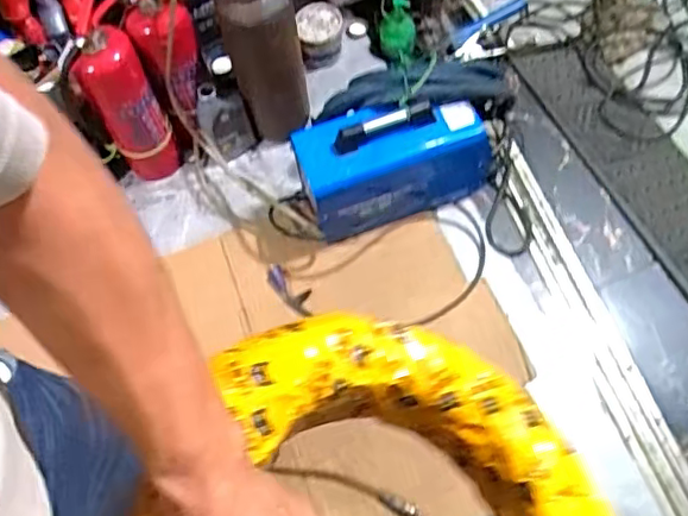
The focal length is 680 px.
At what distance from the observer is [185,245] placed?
1.508 meters

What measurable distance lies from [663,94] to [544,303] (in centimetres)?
64.4

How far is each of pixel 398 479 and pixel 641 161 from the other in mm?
900

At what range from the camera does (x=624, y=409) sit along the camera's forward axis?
1322mm

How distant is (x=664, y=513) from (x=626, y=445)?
122 mm

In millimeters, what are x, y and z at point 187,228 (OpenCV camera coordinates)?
(-357, -66, 1520)

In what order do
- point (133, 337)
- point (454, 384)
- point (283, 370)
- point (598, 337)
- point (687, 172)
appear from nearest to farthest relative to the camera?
1. point (133, 337)
2. point (283, 370)
3. point (454, 384)
4. point (598, 337)
5. point (687, 172)

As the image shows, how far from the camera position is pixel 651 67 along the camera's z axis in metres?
1.666

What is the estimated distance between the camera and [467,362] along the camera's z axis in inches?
24.56

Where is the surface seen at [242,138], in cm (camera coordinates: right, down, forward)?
(-23.4, -27.6, 154.1)

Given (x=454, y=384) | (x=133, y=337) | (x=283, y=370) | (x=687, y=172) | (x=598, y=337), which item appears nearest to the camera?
(x=133, y=337)

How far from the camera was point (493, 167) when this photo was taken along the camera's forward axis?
4.893 feet

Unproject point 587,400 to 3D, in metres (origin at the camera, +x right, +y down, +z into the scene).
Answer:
(0.463, 0.269, 1.335)

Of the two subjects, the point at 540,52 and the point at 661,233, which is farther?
the point at 540,52

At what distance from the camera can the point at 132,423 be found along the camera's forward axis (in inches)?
14.41

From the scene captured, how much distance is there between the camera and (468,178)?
4.842 ft

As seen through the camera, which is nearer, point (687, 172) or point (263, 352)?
point (263, 352)

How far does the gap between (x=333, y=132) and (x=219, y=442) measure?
0.983 meters

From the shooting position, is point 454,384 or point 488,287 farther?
point 488,287

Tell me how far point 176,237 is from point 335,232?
0.370 m

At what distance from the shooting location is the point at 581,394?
4.395 ft

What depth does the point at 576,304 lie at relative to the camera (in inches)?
56.41

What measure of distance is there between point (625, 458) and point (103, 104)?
119.7 cm
